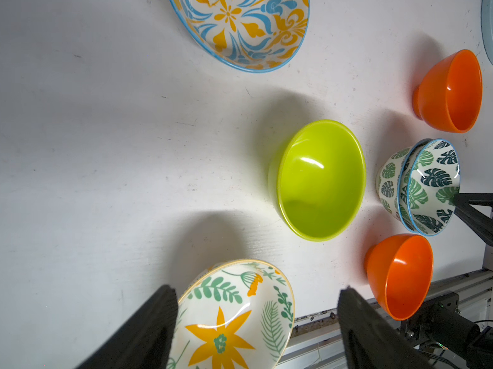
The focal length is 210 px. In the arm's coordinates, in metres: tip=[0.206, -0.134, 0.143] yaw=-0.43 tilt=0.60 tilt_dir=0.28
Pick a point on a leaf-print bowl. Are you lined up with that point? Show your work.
Leaf-print bowl: pixel (236, 305)
Going straight down, the gripper lands at: (198, 219)
Gap right in the image ≈ 0.037 m
Gap up in the image ≈ -0.096 m
Image right, in the arm's axes = (cos(yaw), sin(yaw)) = (cos(-0.43), sin(-0.43)) = (0.909, -0.417)
Image up, in the arm's axes = (-sin(yaw), cos(yaw)) = (0.417, 0.909)
Move = gap right * image right + gap up * image up = 0.037 * (0.909, -0.417) + (-0.096) * (0.417, 0.909) = (-0.006, -0.103) m
Target = tip + move = (0.206, -0.134) + (-0.006, -0.103) = (0.200, -0.237) m
Length of the move = sqrt((-0.006)^2 + (-0.103)^2) = 0.103 m
Lined up (within 0.02 m)? 0.103 >= 0.02, so no
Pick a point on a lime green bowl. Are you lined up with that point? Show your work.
Lime green bowl: pixel (320, 181)
Going straight down, the gripper lands at: (198, 219)
Gap right in the image ≈ 0.138 m
Gap up in the image ≈ 0.029 m
Image right, in the arm's axes = (cos(yaw), sin(yaw)) = (cos(-0.43), sin(-0.43)) = (0.909, -0.417)
Image up, in the arm's axes = (-sin(yaw), cos(yaw)) = (0.417, 0.909)
Move = gap right * image right + gap up * image up = 0.138 * (0.909, -0.417) + 0.029 * (0.417, 0.909) = (0.138, -0.031) m
Target = tip + move = (0.206, -0.134) + (0.138, -0.031) = (0.344, -0.165) m
Length of the move = sqrt(0.138^2 + (-0.031)^2) = 0.141 m
Lined up (within 0.02 m)? 0.141 >= 0.02, so no
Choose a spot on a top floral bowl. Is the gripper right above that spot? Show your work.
Top floral bowl: pixel (249, 27)
Going straight down, the gripper lands at: (198, 219)
Gap right in the image ≈ 0.054 m
Gap up in the image ≈ 0.178 m
Image right, in the arm's axes = (cos(yaw), sin(yaw)) = (cos(-0.43), sin(-0.43)) = (0.909, -0.417)
Image up, in the arm's axes = (-sin(yaw), cos(yaw)) = (0.417, 0.909)
Move = gap right * image right + gap up * image up = 0.054 * (0.909, -0.417) + 0.178 * (0.417, 0.909) = (0.123, 0.139) m
Target = tip + move = (0.206, -0.134) + (0.123, 0.139) = (0.329, 0.005) m
Length of the move = sqrt(0.123^2 + 0.139^2) = 0.186 m
Lined up (within 0.02 m)? 0.186 >= 0.02, so no
